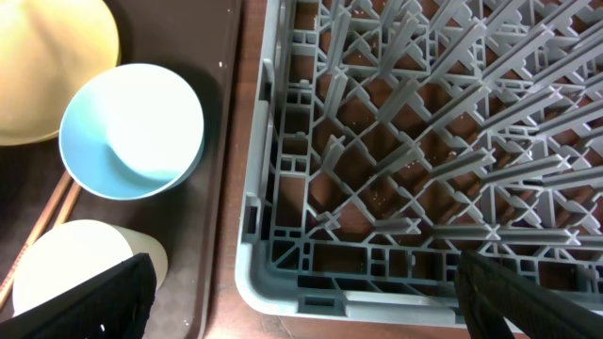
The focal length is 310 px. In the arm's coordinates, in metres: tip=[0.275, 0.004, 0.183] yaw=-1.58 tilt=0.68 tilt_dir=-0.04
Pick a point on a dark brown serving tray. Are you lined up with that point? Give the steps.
Dark brown serving tray: at (221, 141)
Where the gripper would land if lowered vertically: (293, 258)
Gap right in the picture ≈ -0.072 m
Gap up in the picture ≈ 0.109 m
Picture right, in the arm's axes = (cos(yaw), sin(yaw)) = (cos(-1.58), sin(-1.58)) = (-0.009, -1.000)
Picture up, in the arm's axes = (-sin(yaw), cos(yaw)) = (1.000, -0.009)
Move = gap right * picture right + gap up * picture up = -0.072 * (-0.009, -1.000) + 0.109 * (1.000, -0.009) = (0.110, 0.071) m
Goal = tip + move = (0.275, 0.004) + (0.110, 0.071) = (0.385, 0.075) m
Distance to move = sqrt(0.110^2 + 0.071^2) = 0.131 m
Lined up (within 0.02 m)? 0.131 >= 0.02, so no
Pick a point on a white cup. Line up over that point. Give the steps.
White cup: at (65, 264)
Where the gripper would land if lowered vertically: (293, 258)
Gap right in the picture ≈ -0.146 m
Gap up in the picture ≈ -0.002 m
Picture right, in the arm's axes = (cos(yaw), sin(yaw)) = (cos(-1.58), sin(-1.58)) = (-0.009, -1.000)
Picture up, in the arm's axes = (-sin(yaw), cos(yaw)) = (1.000, -0.009)
Move = gap right * picture right + gap up * picture up = -0.146 * (-0.009, -1.000) + (-0.002) * (1.000, -0.009) = (-0.001, 0.146) m
Goal = tip + move = (0.275, 0.004) + (-0.001, 0.146) = (0.274, 0.150) m
Distance to move = sqrt((-0.001)^2 + 0.146^2) = 0.146 m
Already lined up (within 0.02 m)? 0.146 >= 0.02, so no
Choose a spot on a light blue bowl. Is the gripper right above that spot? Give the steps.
Light blue bowl: at (132, 132)
Where the gripper would land if lowered vertically: (293, 258)
Gap right in the picture ≈ -0.155 m
Gap up in the picture ≈ 0.114 m
Picture right, in the arm's axes = (cos(yaw), sin(yaw)) = (cos(-1.58), sin(-1.58)) = (-0.009, -1.000)
Picture up, in the arm's axes = (-sin(yaw), cos(yaw)) = (1.000, -0.009)
Move = gap right * picture right + gap up * picture up = -0.155 * (-0.009, -1.000) + 0.114 * (1.000, -0.009) = (0.115, 0.154) m
Goal = tip + move = (0.275, 0.004) + (0.115, 0.154) = (0.390, 0.158) m
Distance to move = sqrt(0.115^2 + 0.154^2) = 0.192 m
Lined up (within 0.02 m)? 0.192 >= 0.02, so no
